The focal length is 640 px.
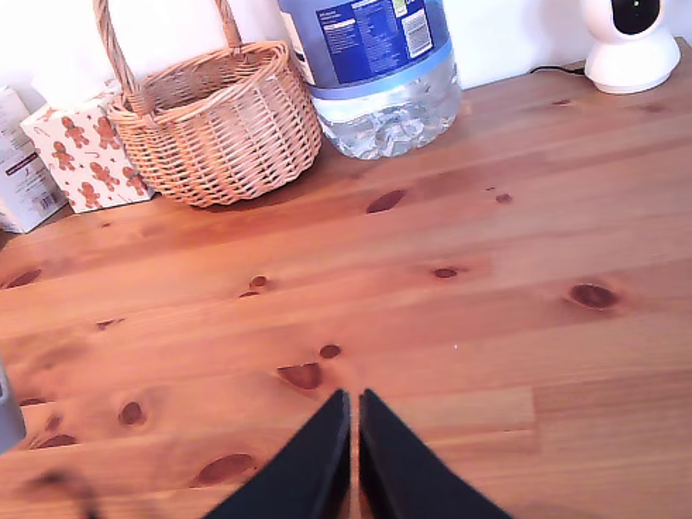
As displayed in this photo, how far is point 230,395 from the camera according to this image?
1.427 feet

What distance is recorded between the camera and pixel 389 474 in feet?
0.306

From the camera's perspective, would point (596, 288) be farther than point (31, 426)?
No

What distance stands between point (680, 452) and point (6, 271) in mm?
684

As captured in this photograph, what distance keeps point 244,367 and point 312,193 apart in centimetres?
23.5

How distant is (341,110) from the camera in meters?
0.621

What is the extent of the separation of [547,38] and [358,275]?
361mm

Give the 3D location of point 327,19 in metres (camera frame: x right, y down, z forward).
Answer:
(-0.016, -0.209, 0.561)

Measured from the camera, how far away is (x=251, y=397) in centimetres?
42.7

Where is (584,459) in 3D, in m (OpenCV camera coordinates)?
(0.118, 0.099, 0.316)

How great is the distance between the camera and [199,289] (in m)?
0.558

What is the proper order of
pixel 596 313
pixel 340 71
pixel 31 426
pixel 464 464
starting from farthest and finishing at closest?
pixel 340 71 > pixel 31 426 > pixel 596 313 > pixel 464 464

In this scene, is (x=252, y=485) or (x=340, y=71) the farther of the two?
(x=340, y=71)

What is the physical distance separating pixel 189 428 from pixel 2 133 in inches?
20.59

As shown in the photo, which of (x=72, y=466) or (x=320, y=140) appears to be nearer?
(x=72, y=466)

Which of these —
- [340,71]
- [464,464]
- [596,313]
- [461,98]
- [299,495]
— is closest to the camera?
[299,495]

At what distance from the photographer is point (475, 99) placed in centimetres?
69.8

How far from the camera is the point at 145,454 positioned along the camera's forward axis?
16.31 inches

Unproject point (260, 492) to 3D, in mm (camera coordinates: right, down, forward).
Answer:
(-12, 32, 88)

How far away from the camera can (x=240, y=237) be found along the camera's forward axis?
611 mm

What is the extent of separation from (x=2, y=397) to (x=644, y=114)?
535 mm

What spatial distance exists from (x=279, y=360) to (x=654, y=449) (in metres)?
0.242

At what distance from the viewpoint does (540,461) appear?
32.2 cm
